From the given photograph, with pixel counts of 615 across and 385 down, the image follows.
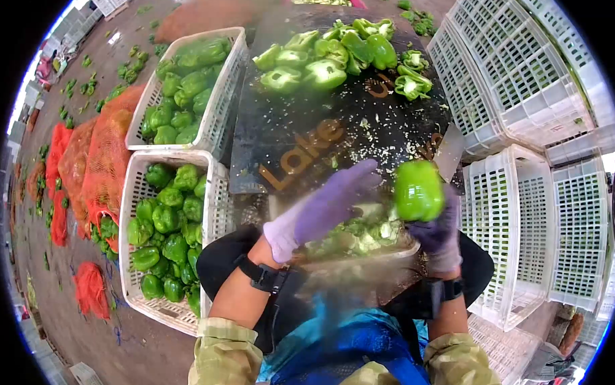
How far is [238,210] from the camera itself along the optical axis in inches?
28.70

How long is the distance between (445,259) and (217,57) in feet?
2.575

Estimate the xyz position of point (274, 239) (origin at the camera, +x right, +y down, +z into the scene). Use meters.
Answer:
(-0.043, 0.062, 0.267)

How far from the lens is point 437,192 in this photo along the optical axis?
0.812 feet

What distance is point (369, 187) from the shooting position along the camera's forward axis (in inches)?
12.54

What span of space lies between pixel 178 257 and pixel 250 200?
1.083ft

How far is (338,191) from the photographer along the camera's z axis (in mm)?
242

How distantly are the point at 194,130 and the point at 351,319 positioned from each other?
0.635 metres

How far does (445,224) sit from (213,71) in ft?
2.439

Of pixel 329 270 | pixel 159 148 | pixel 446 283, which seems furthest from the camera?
pixel 329 270

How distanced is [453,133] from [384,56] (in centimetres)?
29.1

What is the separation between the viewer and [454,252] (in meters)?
0.259

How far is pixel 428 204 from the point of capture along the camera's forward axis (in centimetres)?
24.7

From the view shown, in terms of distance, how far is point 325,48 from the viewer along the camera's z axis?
0.441 metres

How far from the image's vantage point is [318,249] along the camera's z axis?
56.2 centimetres

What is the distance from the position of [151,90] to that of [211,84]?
289 millimetres

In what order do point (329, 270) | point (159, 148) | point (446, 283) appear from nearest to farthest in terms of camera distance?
point (446, 283), point (159, 148), point (329, 270)

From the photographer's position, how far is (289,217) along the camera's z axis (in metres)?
0.268

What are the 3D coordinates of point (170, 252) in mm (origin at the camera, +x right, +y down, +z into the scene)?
(-456, 191, 558)

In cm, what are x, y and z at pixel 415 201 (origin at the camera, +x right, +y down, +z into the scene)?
(14.5, 1.0, 25.1)

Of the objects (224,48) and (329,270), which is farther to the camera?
(329,270)

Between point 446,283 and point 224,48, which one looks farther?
point 224,48
